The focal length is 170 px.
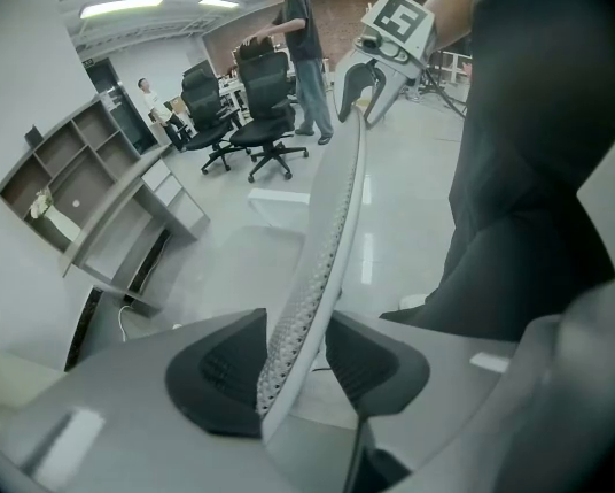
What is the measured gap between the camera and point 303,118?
217.9cm

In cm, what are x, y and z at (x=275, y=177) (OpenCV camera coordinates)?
(-30.2, -66.7, 157.0)

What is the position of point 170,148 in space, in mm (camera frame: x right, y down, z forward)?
(-3153, -2204, 2910)

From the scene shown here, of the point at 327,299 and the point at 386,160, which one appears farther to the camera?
the point at 386,160

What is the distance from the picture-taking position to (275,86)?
44.18 inches

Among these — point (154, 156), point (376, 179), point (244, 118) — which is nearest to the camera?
point (154, 156)

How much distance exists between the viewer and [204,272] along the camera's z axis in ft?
3.71

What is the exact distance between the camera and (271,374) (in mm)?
78

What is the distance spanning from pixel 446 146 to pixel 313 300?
2.40 m

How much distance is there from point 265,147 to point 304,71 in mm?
817

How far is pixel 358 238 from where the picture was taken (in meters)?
1.10

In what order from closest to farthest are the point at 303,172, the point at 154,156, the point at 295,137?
the point at 154,156 → the point at 303,172 → the point at 295,137

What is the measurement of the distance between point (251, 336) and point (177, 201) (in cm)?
140.5

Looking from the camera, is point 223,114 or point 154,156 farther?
point 223,114

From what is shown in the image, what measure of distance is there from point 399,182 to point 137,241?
7.067 ft

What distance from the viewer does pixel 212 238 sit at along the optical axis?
1.29 meters

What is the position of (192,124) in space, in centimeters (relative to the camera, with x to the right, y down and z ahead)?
(-231.7, -243.4, 255.1)

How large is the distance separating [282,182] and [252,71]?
1084 millimetres

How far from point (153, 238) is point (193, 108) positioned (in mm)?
1737

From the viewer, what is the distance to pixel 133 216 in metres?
0.97

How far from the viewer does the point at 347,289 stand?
95.3 centimetres

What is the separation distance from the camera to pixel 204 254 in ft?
4.00

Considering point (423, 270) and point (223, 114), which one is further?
point (223, 114)
